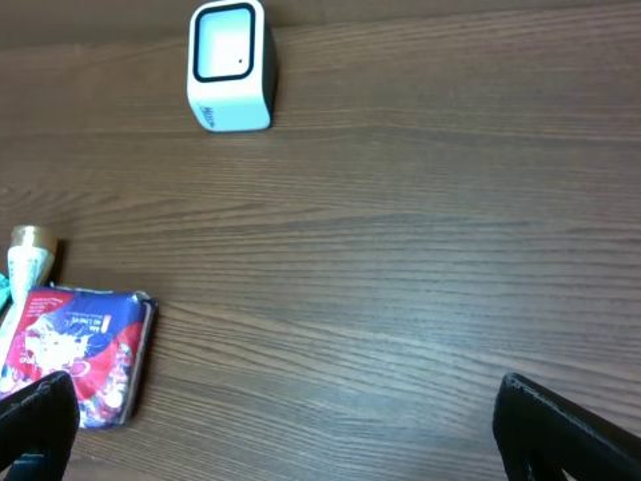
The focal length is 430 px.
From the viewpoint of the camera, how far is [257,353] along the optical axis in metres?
0.411

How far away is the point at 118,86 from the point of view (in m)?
0.584

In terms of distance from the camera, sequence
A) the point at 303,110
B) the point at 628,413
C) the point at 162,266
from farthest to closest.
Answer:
the point at 303,110, the point at 162,266, the point at 628,413

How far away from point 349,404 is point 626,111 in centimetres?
37.5

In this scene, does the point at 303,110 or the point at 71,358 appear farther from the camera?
the point at 303,110

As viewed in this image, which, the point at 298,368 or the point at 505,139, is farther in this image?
the point at 505,139

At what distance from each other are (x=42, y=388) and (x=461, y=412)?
34.8 cm

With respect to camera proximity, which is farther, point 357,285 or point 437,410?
point 357,285

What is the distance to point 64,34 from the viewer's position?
642 mm

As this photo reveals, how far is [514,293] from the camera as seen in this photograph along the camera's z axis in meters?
0.388

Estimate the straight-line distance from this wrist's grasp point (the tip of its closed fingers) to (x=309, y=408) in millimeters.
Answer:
312

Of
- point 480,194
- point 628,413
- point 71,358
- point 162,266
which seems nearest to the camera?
point 628,413

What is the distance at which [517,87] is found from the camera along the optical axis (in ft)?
1.510

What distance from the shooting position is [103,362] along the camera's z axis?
1.228 feet

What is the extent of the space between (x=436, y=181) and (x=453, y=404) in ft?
0.680

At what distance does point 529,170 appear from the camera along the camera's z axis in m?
0.426

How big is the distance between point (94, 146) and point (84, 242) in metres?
0.140

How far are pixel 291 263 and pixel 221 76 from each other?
217 mm

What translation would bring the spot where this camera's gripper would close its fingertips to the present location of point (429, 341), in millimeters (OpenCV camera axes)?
(102, 53, 292)

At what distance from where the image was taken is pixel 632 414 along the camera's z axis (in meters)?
0.342

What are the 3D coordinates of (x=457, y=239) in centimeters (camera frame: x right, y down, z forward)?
(12.6, -0.1, 41.5)

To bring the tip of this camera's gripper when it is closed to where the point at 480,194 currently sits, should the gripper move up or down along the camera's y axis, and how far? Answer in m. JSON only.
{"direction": "up", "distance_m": 0.078}

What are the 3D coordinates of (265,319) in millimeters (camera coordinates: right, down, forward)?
(-55, 78, 421)

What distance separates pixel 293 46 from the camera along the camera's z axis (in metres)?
0.544

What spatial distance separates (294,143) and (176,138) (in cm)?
15.5

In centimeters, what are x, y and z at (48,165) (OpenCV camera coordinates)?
(-37.0, -10.3, 55.7)

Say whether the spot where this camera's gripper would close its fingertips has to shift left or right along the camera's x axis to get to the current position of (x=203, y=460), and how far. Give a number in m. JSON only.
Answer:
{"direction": "left", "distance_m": 0.098}
